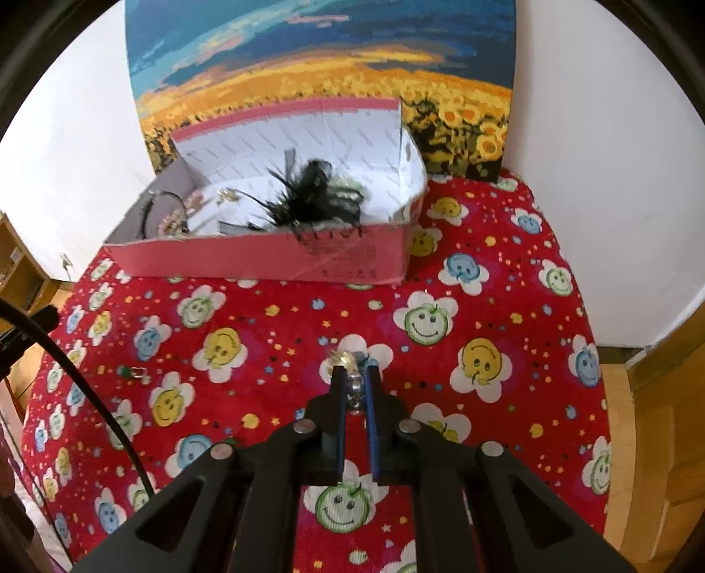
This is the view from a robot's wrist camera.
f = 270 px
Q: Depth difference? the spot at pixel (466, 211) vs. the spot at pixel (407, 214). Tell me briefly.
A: It's 82 millimeters deeper.
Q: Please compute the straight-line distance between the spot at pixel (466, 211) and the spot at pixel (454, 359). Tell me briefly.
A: Just about 147 millimeters.
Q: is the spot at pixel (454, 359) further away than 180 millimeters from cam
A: no
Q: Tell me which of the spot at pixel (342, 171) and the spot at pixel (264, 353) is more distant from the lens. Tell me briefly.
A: The spot at pixel (342, 171) is the more distant one.
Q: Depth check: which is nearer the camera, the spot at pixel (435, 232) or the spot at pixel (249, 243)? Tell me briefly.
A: The spot at pixel (249, 243) is nearer the lens.
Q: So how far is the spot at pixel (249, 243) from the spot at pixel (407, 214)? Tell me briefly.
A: About 95 millimeters.
